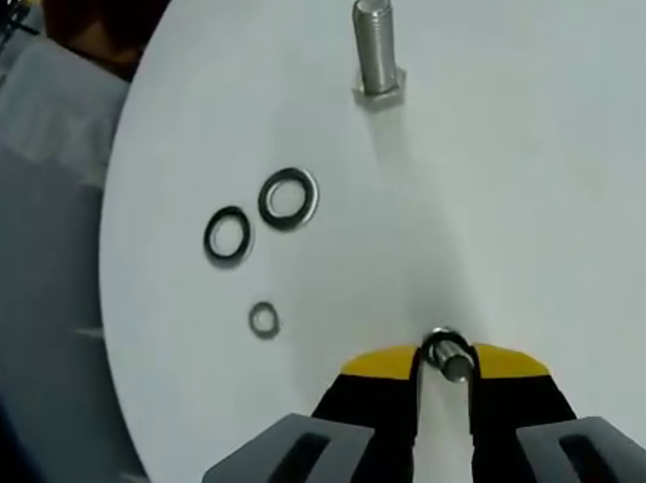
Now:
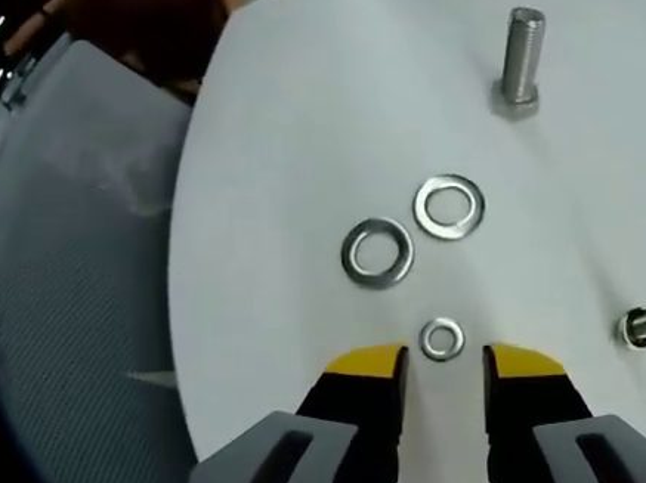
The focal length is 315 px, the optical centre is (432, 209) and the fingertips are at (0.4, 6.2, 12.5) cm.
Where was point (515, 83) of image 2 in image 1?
[372, 72]
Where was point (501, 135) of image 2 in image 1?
[360, 126]
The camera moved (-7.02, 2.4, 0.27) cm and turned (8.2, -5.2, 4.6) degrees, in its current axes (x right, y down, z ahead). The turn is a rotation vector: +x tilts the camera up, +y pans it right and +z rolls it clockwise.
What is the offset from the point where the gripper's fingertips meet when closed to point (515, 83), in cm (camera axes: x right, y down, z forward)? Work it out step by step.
Match in image 1: (372, 72)
Lens distortion: too large to triangulate
Estimated depth: about 16.7 cm
Right of the camera: about 4.8 cm
Down from the camera: about -7.3 cm
From the fingertips = (right, down, depth) - fingertips = (4.8, -7.3, 16.7) - (0.4, 6.2, 12.5) = (4.4, -13.5, 4.2) cm
If I closed now, would that point be between the fingertips? no
